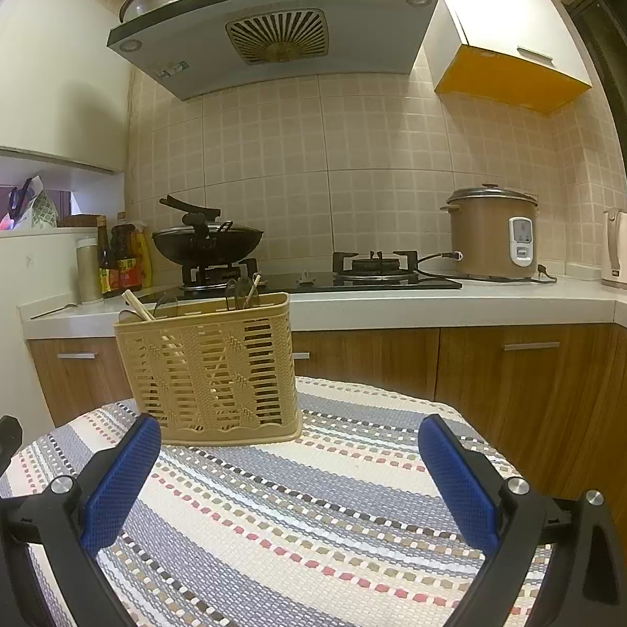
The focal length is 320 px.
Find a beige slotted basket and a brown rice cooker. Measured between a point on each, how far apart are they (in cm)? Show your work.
Beige slotted basket: pixel (211, 370), depth ≈ 30.6 cm
Brown rice cooker: pixel (493, 221), depth ≈ 65.4 cm
Difference across the image ≈ 66.7 cm
Depth difference = 65.4 - 30.6 = 34.8 cm
Distance = √(difference across the image² + depth difference²) = √(66.7² + 34.8²) = 75.2 cm
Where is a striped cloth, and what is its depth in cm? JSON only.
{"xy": [314, 550], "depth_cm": 18.7}
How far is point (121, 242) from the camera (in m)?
0.97
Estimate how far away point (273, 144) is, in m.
0.99
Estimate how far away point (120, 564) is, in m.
0.17
